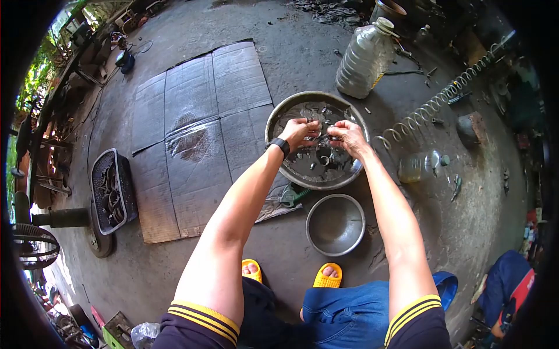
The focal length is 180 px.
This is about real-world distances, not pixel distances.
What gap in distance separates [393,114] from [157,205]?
1.015m

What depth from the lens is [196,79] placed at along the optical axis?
2.034ft

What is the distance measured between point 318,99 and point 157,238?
779 millimetres

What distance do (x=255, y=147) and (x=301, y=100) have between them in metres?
0.219

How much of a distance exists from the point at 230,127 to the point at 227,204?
1.369 feet

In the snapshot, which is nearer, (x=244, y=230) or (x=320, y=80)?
(x=244, y=230)

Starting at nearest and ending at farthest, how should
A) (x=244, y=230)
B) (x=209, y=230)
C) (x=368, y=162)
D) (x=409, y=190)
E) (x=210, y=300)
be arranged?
1. (x=210, y=300)
2. (x=209, y=230)
3. (x=244, y=230)
4. (x=368, y=162)
5. (x=409, y=190)

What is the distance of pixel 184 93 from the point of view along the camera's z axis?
0.610 meters

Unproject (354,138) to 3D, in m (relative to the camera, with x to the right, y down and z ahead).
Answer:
(0.175, -0.089, 0.400)

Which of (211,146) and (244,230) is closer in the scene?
(244,230)

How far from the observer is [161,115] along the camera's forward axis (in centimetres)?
60.6

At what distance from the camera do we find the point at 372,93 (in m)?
0.621

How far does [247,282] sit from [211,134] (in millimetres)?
503

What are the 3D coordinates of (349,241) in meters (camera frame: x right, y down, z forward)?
(0.221, 0.214, 0.521)

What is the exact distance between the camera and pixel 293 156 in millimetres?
544

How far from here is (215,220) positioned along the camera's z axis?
0.233m

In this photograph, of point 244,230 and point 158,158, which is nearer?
point 244,230

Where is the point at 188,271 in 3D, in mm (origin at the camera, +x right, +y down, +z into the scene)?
(-117, 120, 180)

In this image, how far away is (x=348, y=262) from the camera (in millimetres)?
543

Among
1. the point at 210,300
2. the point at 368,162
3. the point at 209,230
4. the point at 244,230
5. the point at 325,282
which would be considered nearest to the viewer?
the point at 210,300

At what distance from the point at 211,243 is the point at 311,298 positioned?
1.342 feet

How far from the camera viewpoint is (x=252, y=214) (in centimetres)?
27.5

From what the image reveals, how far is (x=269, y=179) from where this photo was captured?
33.7cm
